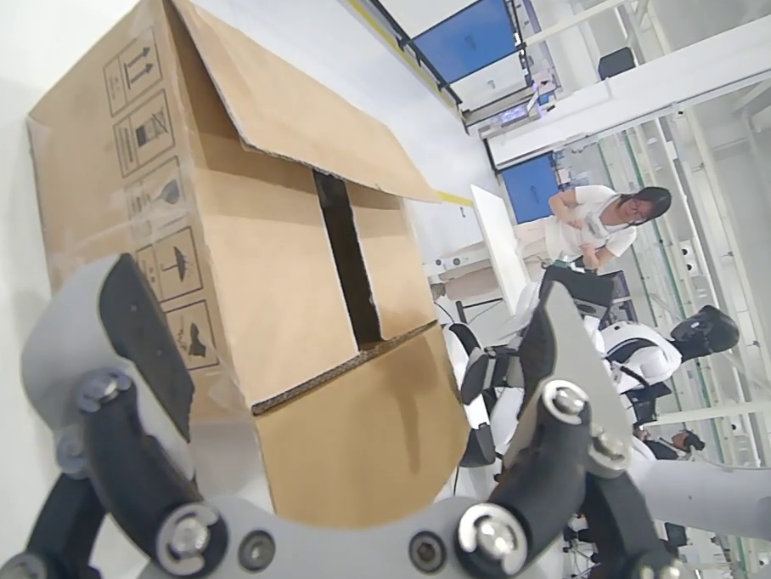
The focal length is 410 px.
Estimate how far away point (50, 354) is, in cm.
7.9
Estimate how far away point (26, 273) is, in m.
0.271
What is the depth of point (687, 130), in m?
5.285
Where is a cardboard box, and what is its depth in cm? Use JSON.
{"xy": [183, 148], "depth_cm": 20.6}
